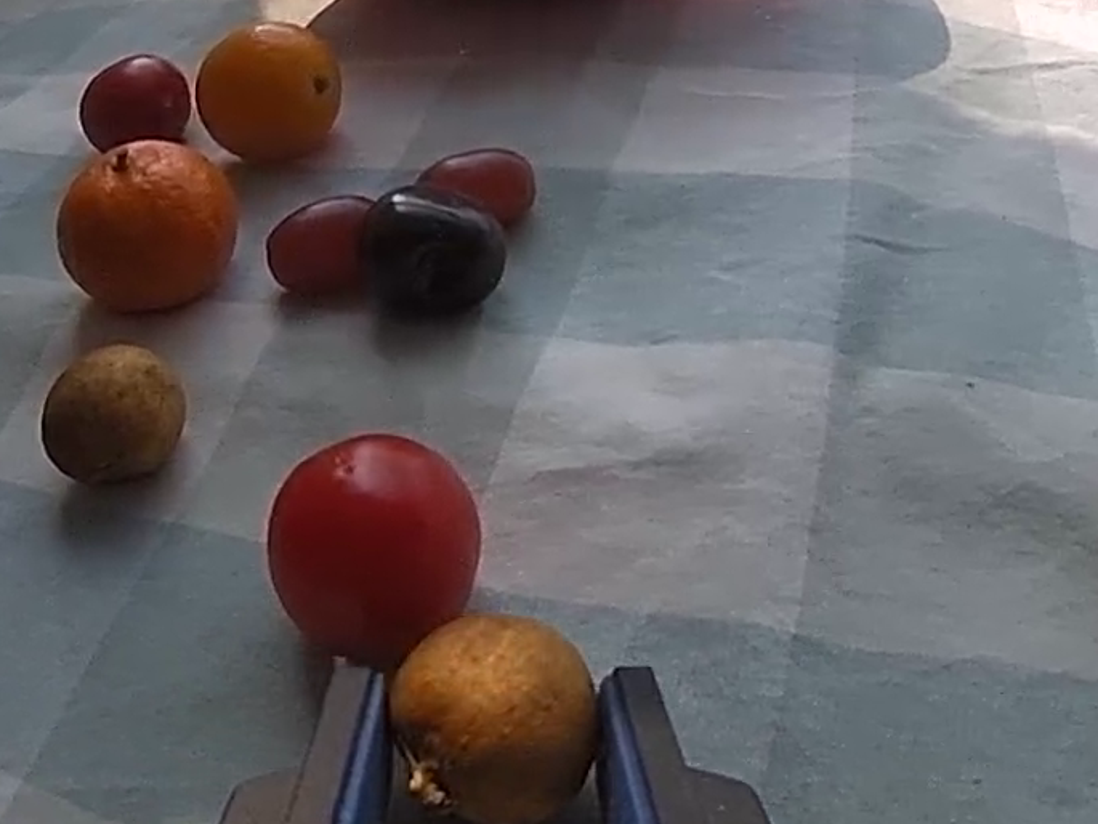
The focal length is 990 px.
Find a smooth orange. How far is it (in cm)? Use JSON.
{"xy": [151, 212], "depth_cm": 18.6}
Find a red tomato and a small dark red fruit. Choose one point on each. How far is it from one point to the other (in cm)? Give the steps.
Red tomato: at (374, 523), depth ≈ 13.1 cm
Small dark red fruit: at (133, 96), depth ≈ 23.9 cm
Gap in the image plane ≈ 13.1 cm
Depth gap = 23.9 - 13.1 = 10.8 cm
Straight-line distance = sqrt(gap in the image plane^2 + depth gap^2) = sqrt(13.1^2 + 10.8^2) = 17.0 cm
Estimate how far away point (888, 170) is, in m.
0.205
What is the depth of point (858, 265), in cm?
18.5
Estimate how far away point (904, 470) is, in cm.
15.2
